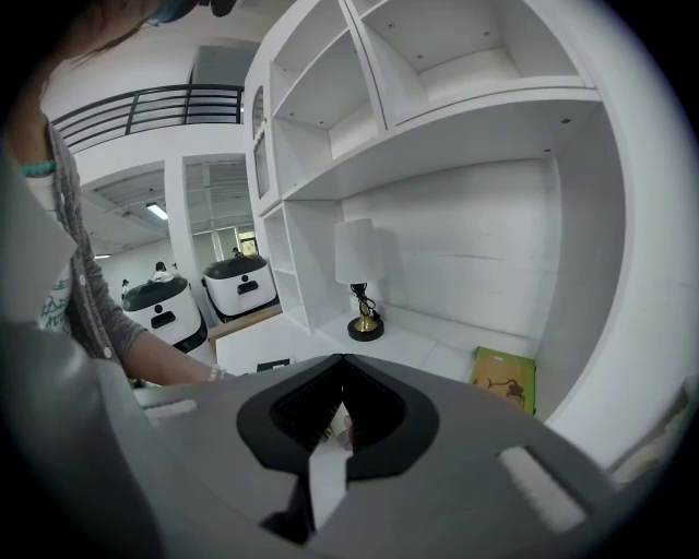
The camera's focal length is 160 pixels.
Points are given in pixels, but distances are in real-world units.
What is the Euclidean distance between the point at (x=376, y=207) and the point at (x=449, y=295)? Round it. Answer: About 14in
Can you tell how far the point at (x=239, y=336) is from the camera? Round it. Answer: About 26in
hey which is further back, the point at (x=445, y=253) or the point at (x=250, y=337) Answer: The point at (x=250, y=337)
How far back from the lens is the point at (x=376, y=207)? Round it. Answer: About 21in
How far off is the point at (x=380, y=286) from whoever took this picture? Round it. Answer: About 24in
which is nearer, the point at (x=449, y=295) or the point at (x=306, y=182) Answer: The point at (x=306, y=182)
